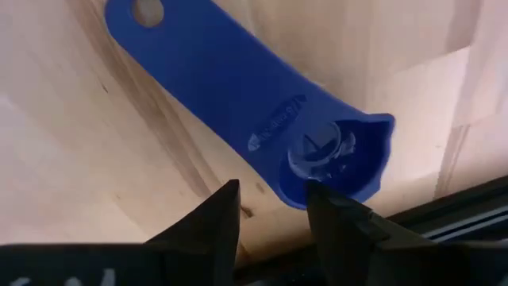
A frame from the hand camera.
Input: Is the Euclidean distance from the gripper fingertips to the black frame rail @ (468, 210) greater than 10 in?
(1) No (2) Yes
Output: (1) No
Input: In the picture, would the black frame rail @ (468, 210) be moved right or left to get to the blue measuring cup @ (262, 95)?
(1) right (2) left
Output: (2) left
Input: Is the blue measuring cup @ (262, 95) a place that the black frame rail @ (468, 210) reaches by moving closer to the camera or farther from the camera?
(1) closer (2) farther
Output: (1) closer
